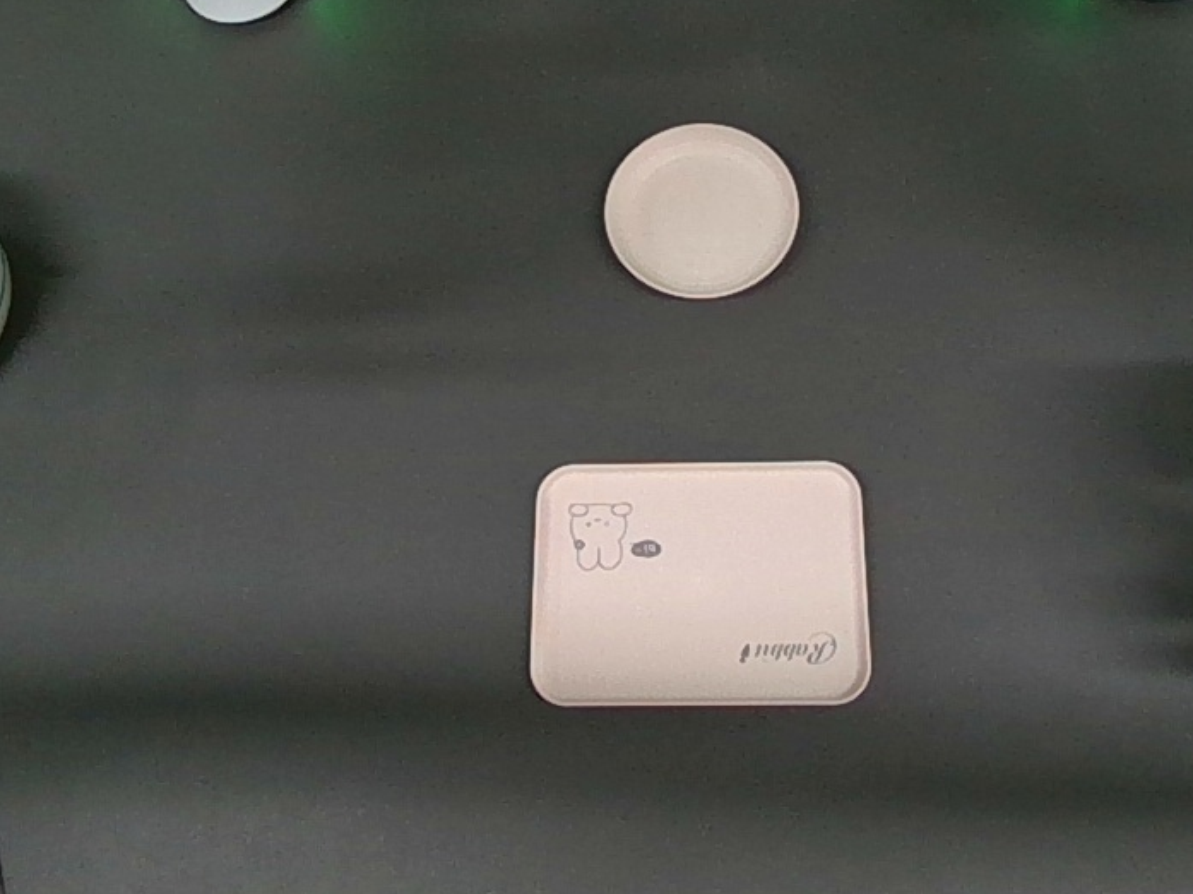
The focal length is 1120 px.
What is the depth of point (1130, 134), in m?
1.168
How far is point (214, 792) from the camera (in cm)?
98.1
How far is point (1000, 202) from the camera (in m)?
1.150
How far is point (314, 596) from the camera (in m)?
1.036
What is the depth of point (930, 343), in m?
1.098
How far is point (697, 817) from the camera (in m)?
0.961
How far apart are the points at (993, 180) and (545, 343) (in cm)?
49.3
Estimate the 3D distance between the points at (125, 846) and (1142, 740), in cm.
88.7
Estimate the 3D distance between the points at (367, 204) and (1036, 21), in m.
0.751
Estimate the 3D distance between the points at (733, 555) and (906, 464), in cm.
18.5
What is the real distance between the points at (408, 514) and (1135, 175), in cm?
80.7
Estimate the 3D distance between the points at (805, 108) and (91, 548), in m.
0.838
